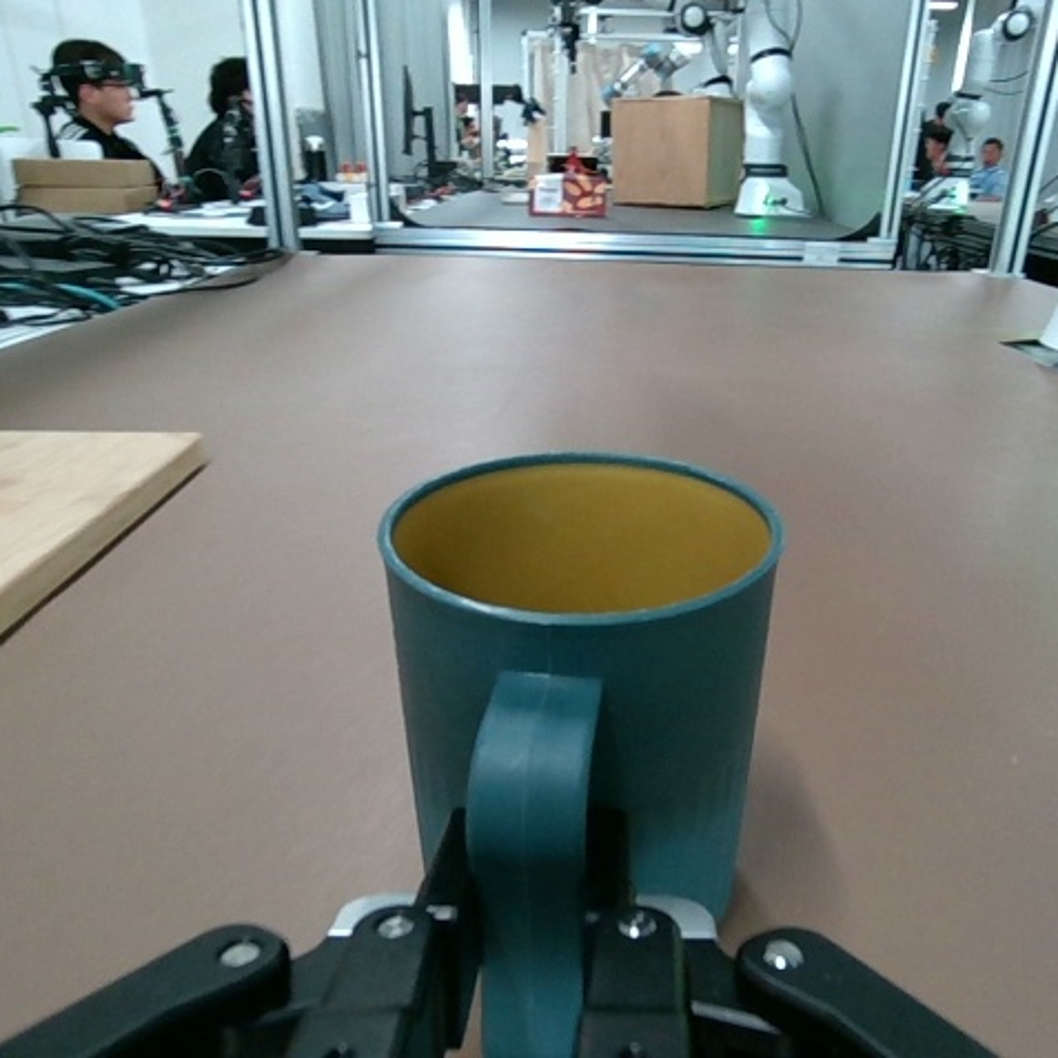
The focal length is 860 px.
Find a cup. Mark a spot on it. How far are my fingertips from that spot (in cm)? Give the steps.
Where the fingertips would meet: at (536, 859), depth ≈ 16.4 cm
Cup: at (580, 593), depth ≈ 21.2 cm
Forward = object depth − fingertip depth = 21.2 − 16.4 = 4.8 cm
Right of the fingertips ≈ 0.8 cm
Down from the fingertips ≈ -4.8 cm
Total distance = √(forward² + right² + down²) = √(4.8² + 0.8² + (-4.8)²) = 6.8 cm
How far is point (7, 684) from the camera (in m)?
0.280
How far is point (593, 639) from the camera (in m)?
0.142
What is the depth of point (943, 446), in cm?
54.4
